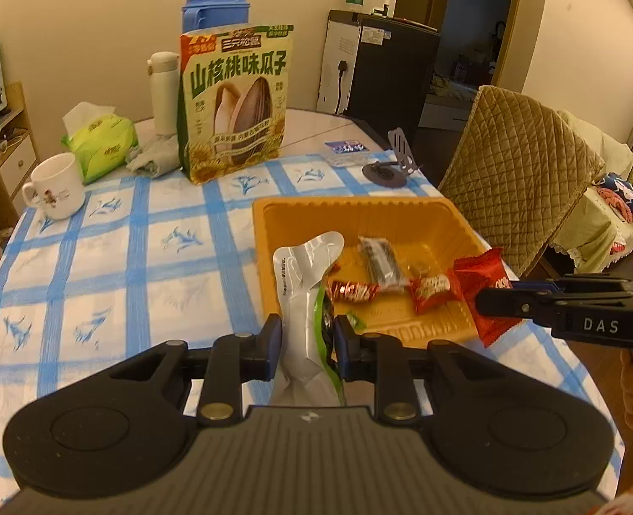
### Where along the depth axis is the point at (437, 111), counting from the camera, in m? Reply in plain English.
From where the picture was taken, the point at (437, 111) is about 2.941 meters away.

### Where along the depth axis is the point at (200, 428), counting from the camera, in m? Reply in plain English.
From where the picture was taken, the point at (200, 428) is about 0.055 meters away.

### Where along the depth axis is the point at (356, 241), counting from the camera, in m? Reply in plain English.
From where the picture was taken, the point at (356, 241) is about 0.414 meters away.

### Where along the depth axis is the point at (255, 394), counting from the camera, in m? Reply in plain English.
From where the picture was taken, the point at (255, 394) is about 0.262 meters away.

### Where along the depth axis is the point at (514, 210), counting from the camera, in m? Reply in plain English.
From where the picture was taken, the point at (514, 210) is about 0.756 meters away.

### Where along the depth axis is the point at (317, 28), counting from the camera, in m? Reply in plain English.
From where the picture was taken, the point at (317, 28) is about 0.949 meters away.

